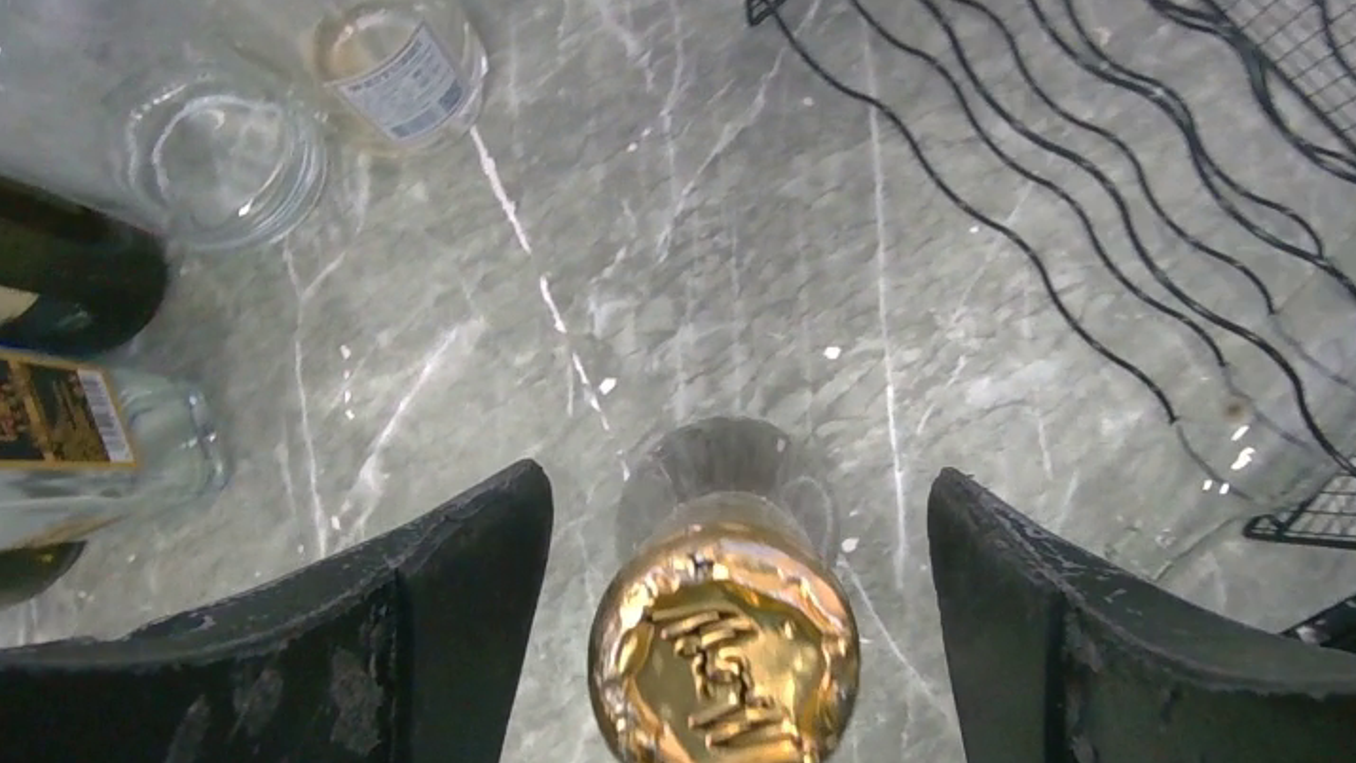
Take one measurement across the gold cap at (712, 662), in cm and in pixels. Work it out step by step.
Physical span ≈ 2.7 cm
Edges: (588, 662), (858, 662)
Span in pixels = 858 - 588 = 270 px
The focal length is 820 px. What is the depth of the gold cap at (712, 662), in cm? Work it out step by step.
Distance = focal length × physical span / span in pixels = 820 × 2.7 / 270 = 8.2 cm
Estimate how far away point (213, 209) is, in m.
0.38
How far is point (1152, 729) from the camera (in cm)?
6.3
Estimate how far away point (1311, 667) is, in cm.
6.1
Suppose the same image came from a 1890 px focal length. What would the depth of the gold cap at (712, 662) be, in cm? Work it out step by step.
Distance = focal length × physical span / span in pixels = 1890 × 2.7 / 270 = 18.9 cm
